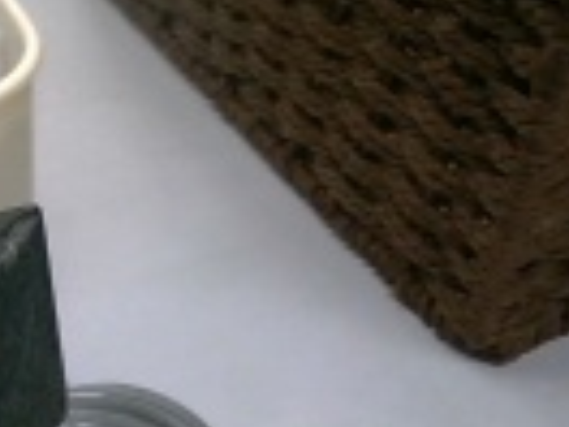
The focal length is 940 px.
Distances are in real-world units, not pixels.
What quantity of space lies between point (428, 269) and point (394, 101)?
0.138ft

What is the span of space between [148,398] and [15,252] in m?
0.132

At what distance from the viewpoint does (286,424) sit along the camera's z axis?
208 millimetres

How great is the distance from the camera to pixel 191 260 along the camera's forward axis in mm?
251

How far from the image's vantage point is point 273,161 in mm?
282

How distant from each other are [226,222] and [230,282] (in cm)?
2.6

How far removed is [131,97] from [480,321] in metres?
0.150

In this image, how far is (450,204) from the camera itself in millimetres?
220

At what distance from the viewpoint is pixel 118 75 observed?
1.060 ft

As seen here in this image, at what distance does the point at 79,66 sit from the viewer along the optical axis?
326mm

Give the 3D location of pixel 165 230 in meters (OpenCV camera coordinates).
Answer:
(-0.031, 0.005, 0.260)

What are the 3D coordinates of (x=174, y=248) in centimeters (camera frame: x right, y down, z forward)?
(-2.8, 0.9, 25.4)

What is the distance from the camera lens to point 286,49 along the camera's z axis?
26.9 cm

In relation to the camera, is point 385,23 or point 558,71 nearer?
point 558,71

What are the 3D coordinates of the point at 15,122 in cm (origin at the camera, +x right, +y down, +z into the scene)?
(-4.6, -1.6, 17.1)

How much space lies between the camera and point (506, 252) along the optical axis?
0.202m

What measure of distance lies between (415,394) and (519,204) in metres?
0.054

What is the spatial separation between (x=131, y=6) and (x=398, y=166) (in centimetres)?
15.7

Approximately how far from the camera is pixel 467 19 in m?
0.196
